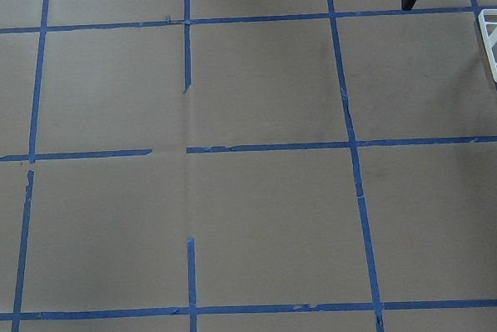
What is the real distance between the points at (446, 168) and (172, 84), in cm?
43.1
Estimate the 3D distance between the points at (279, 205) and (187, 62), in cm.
28.0
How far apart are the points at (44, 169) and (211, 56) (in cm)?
32.4
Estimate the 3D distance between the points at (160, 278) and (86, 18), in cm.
46.5
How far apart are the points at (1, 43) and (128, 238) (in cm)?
41.7
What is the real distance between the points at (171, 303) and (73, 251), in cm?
15.9
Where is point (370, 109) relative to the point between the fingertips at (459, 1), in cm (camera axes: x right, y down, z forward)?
5.2, 6.2, 38.8
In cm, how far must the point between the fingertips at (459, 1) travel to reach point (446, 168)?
40.0
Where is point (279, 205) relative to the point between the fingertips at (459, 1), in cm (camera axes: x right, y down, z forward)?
-10.1, 20.5, 32.8
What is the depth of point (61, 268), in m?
0.823
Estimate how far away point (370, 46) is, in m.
0.944
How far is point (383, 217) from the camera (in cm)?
82.8
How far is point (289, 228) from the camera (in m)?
0.826
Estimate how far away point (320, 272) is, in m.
0.798
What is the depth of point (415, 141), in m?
0.868
